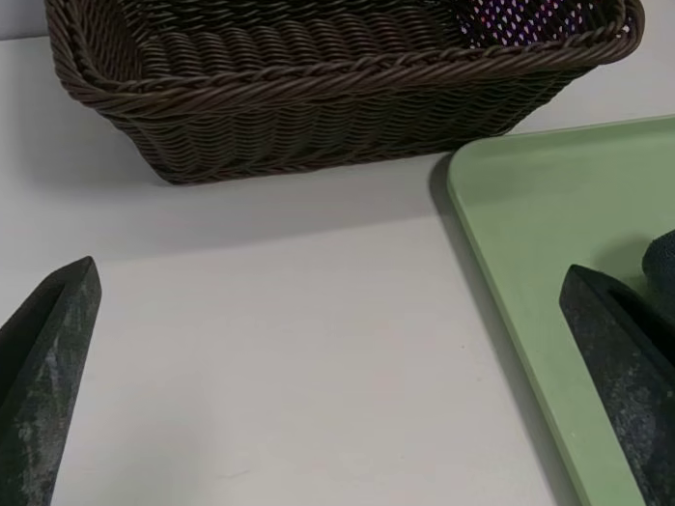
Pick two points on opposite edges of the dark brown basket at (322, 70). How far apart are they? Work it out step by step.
Real span ≈ 26.0 cm
Edge pixels: (55, 66), (594, 66)
Apparent span = 594 - 55 = 539 px
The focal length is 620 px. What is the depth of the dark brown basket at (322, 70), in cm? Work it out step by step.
Depth = focal length × real span / apparent span = 620 × 26.0 / 539 = 29.9 cm
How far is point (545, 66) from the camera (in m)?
0.301
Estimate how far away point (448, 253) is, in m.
0.358
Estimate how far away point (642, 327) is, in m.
0.101
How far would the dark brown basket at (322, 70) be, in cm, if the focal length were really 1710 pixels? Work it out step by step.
Depth = focal length × real span / apparent span = 1710 × 26.0 / 539 = 82.5 cm
